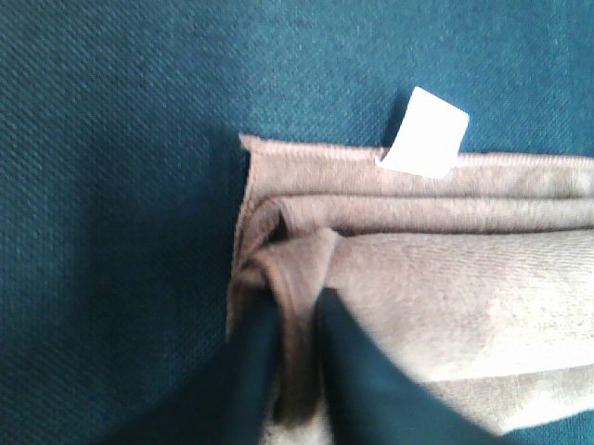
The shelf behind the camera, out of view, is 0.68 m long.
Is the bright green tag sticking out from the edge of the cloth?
The tag is white, not green.
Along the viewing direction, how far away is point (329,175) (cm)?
~16.3cm
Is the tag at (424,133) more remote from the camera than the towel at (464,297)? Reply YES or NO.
YES
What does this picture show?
A folded pinkish-beige cloth with a white tag lies on a dark blue woven surface, with blurry dark shapes close to the camera at the bottom.
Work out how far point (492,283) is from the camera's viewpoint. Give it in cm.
~16.1cm
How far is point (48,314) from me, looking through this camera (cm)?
~13.2cm
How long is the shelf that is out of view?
0.68 m
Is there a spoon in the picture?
No, there is no spoon.
